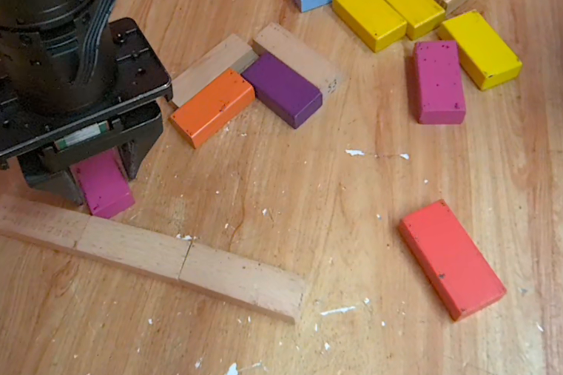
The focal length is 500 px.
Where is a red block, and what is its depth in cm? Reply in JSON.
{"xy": [468, 287], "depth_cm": 28.0}
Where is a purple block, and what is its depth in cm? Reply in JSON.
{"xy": [291, 96], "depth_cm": 36.7}
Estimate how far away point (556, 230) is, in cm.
30.1
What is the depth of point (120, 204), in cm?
35.2
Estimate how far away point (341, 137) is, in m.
0.359
